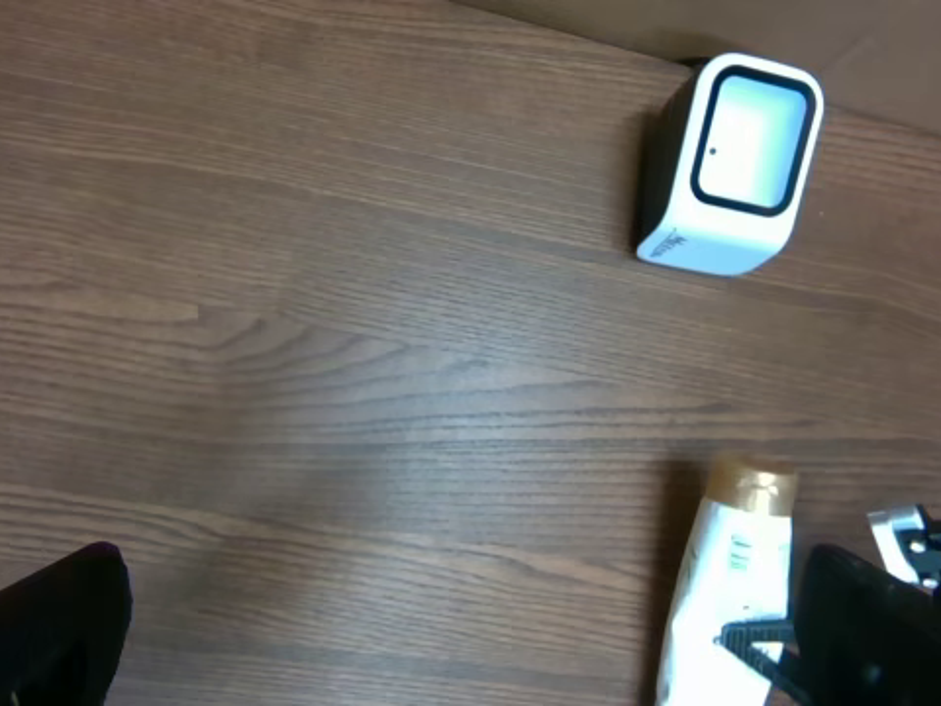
The Euclidean distance from the gripper fingertips to the white Pantene tube is 352 millimeters.
